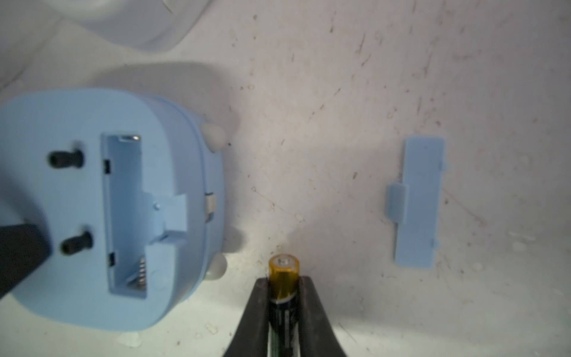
delta to the alarm (gripper frame): 0.067 meters left, 0.046 meters up, 0.000 meters forward
the cover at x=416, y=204 left or right of hand: right
horizontal and vertical fingertip correction for the battery: 0.000 meters right, 0.016 meters up
the cover ahead of fingertips along the gripper's pointing direction: 0.016 meters
